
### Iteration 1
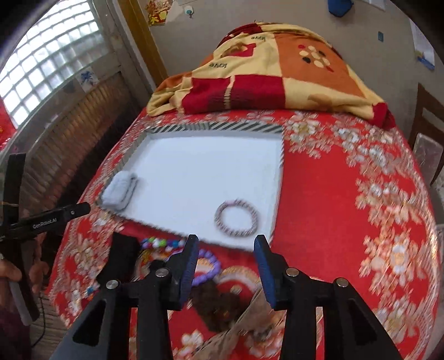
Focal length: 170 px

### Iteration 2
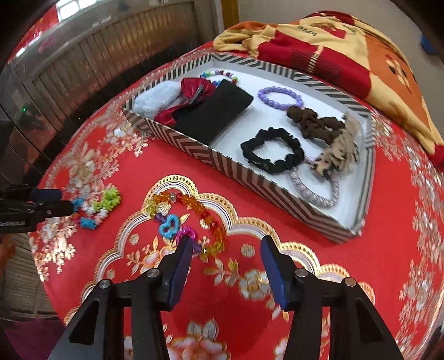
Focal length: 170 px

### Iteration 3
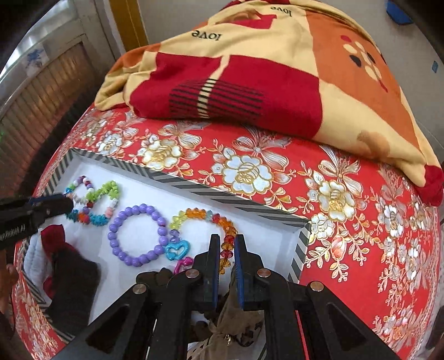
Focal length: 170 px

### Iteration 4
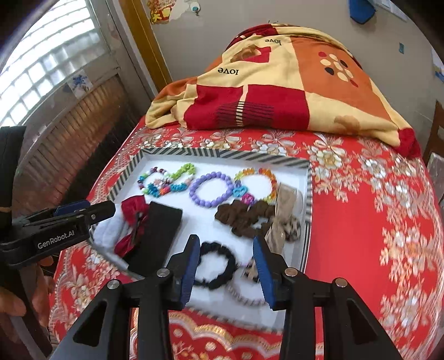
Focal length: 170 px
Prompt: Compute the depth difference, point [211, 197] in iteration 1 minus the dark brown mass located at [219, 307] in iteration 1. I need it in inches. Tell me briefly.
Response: Point [211, 197] in iteration 1 sits 4.0in further back.

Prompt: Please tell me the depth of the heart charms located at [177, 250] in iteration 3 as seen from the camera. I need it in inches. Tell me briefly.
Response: Its depth is about 5.7in.

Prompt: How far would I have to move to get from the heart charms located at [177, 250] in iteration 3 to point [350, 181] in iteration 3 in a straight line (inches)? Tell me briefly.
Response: About 8.4in.

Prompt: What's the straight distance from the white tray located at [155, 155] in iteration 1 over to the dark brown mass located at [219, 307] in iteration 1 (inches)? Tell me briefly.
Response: ~13.0in

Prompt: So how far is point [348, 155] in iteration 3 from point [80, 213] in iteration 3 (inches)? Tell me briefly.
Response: That's roughly 14.4in.

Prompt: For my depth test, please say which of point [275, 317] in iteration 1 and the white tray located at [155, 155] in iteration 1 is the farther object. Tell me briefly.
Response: The white tray located at [155, 155] in iteration 1 is further.

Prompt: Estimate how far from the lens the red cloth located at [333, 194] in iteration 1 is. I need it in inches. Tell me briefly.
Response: Its depth is about 8.9in.

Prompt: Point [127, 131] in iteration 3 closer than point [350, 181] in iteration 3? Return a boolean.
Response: false

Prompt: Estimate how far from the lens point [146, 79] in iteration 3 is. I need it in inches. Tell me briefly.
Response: I'd say 8.5in.

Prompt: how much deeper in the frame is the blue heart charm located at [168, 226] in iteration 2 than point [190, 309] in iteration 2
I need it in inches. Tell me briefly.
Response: I'd say 1.1in.

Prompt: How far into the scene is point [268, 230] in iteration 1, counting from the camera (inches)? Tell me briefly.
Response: Close to 8.6in.

